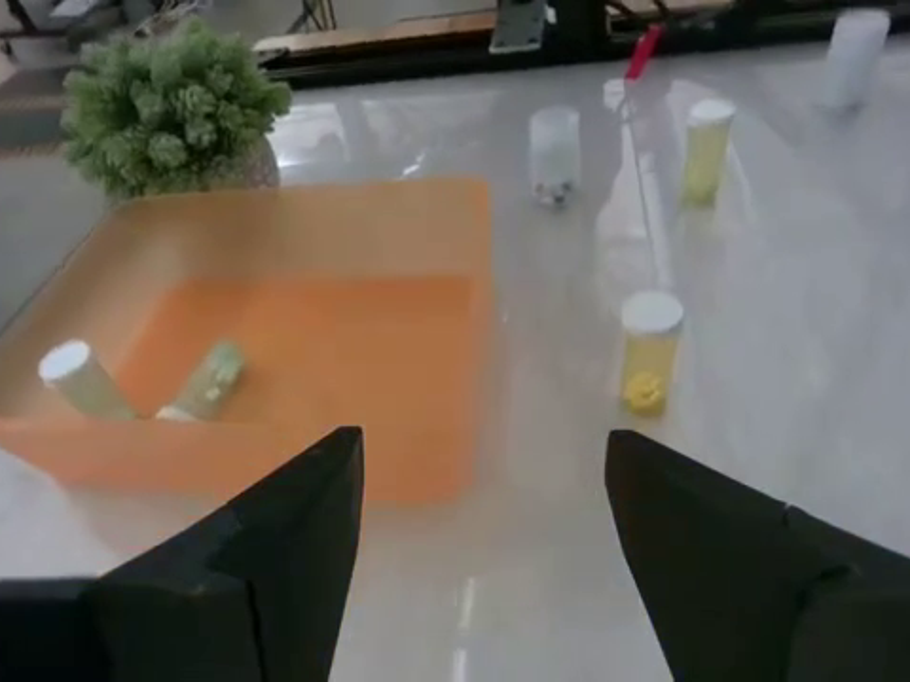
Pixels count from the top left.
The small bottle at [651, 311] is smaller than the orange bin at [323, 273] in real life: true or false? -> true
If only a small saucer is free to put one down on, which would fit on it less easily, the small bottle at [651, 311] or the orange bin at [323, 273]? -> the orange bin
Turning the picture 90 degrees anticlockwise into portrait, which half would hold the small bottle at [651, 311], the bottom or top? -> top
